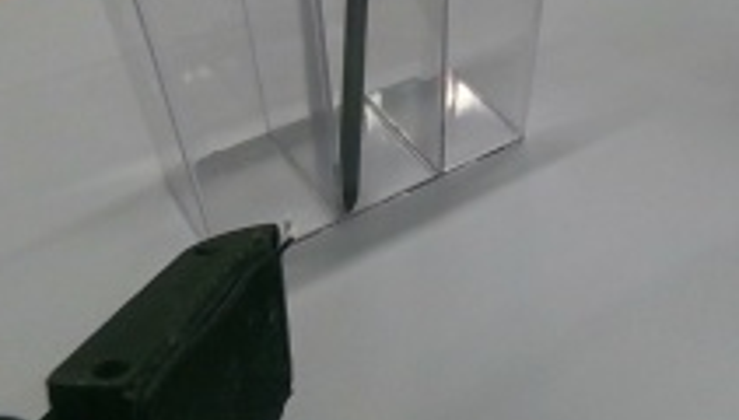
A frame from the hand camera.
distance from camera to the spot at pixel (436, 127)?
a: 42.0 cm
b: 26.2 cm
b: 26.2 cm
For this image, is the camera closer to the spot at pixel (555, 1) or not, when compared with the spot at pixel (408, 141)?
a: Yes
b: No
b: No
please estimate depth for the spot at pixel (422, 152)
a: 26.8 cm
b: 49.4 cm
a: 26.8 cm
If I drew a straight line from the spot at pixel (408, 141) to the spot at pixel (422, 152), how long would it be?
0.9 cm
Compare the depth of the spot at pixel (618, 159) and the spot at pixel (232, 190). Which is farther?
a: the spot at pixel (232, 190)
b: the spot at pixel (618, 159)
b: the spot at pixel (618, 159)
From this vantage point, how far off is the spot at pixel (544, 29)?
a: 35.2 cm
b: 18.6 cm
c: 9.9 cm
a: 35.2 cm
